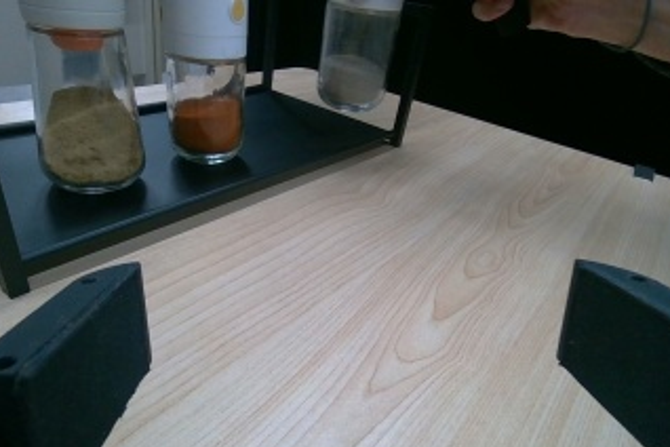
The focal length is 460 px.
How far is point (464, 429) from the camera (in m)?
0.225
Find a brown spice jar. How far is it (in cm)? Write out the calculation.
Pixel: (207, 121)
Edges: (173, 125), (241, 125)
Span in the image = 241 - 173 = 68 px
Physical span ≈ 5.8 cm
Depth = focal length · physical span / span in the image = 460 · 5.8 / 68 = 39.2 cm
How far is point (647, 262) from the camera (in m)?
0.383
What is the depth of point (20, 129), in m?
0.420
